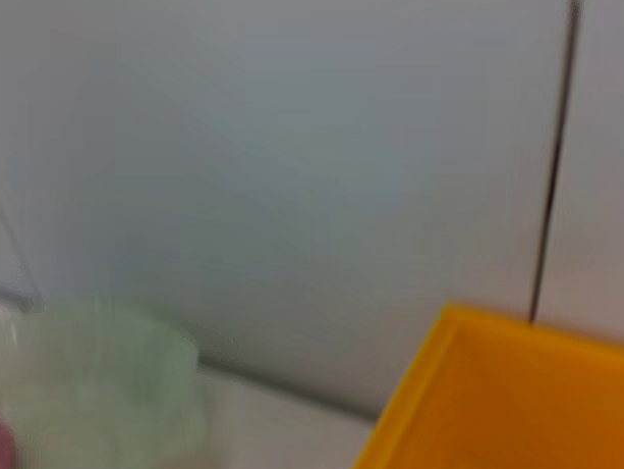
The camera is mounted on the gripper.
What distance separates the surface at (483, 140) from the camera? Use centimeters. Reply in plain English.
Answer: The distance between the lens and the surface at (483, 140) is 28.0 cm.
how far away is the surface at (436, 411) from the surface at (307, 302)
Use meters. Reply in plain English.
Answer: The distance separating the surface at (307, 302) and the surface at (436, 411) is roughly 0.107 m.
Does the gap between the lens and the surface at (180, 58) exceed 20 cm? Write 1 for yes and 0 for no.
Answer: 1
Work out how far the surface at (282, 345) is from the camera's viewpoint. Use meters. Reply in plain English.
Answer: The range from the camera to the surface at (282, 345) is 0.419 m.
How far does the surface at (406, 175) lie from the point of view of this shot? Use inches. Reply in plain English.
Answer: The surface at (406, 175) appears at a camera distance of 12.1 in.
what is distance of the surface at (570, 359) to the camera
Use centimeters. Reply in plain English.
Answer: The distance between the lens and the surface at (570, 359) is 31.3 cm.
